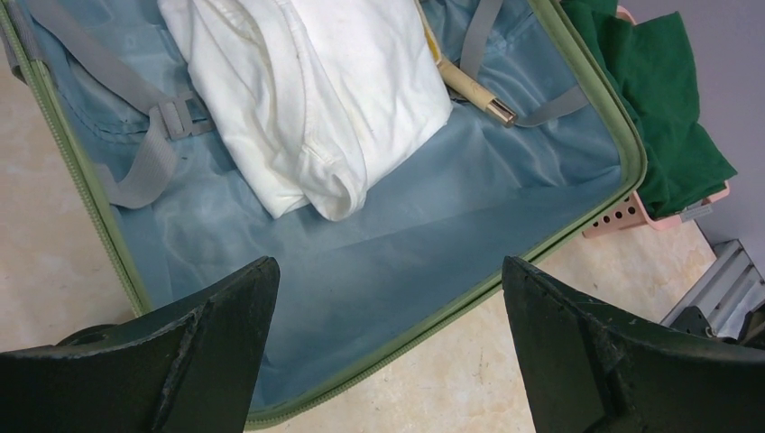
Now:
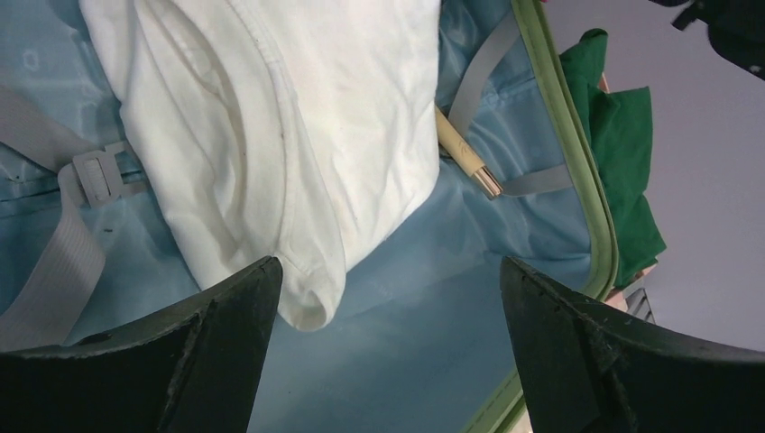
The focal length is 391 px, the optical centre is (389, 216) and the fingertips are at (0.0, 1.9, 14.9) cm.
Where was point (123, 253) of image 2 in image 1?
[194, 172]
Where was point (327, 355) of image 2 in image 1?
[364, 260]
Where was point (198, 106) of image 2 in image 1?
[237, 50]
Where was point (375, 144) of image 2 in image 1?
[378, 70]
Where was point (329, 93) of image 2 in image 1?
[333, 26]
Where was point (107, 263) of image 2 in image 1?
[184, 177]
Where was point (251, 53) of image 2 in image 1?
[269, 1]
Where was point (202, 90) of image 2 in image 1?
[239, 38]
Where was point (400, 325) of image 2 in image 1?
[433, 244]
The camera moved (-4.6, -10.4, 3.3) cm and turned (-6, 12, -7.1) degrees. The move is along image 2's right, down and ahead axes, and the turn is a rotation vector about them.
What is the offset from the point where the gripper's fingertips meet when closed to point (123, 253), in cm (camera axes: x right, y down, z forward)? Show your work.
Match in image 1: (194, 172)
Lens distortion: small
Corrected for the turn = (194, 172) rotated by (6, -12, 7.1) degrees = (83, 87)
Parallax in y = 87 - 253 = -166 px
Pixels from centre = 87 - 216 = -129 px
Depth = (focal length × move down - pixels from centre × move ahead) / parallax = (391 × (-10.4) - (-129) × 3.3) / (-166) = (-4066.4 - (-425.7)) / (-166) = -3640.7 / (-166) = 21.9 cm
Right of the camera ≈ -15.1 cm
Down from the camera ≈ 2.1 cm
From the fingertips = (right, down, depth) - fingertips = (-15.1, 2.1, 21.9) - (0.0, 1.9, 14.9) = (-15.1, 0.2, 7.0) cm
If I closed now, would that point be between the fingertips? no
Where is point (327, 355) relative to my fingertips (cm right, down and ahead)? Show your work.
Match in image 1: (364, 260)
Lens distortion: small
Corrected for the turn = (364, 260) rotated by (6, -12, 7.1) degrees = (277, 211)
Parallax in y = 211 - 355 = -144 px
Pixels from centre = 211 - 216 = -5 px
Depth = (focal length × move down - pixels from centre × move ahead) / parallax = (391 × (-10.4) - (-5) × 3.3) / (-144) = (-4066.4 - (-16.5)) / (-144) = -4049.9 / (-144) = 28.1 cm
Right of the camera = (x - centre x) × depth / focal length = (327 - 389) × 28.1 / 391 = -4.5 cm
Down from the camera = (y - centre y) × depth / focal length = (355 - 216) × 28.1 / 391 = 10.0 cm
From the fingertips = (right, down, depth) - fingertips = (-4.5, 10.0, 28.1) - (0.0, 1.9, 14.9) = (-4.5, 8.1, 13.2) cm
If I closed now, would that point be between the fingertips? no
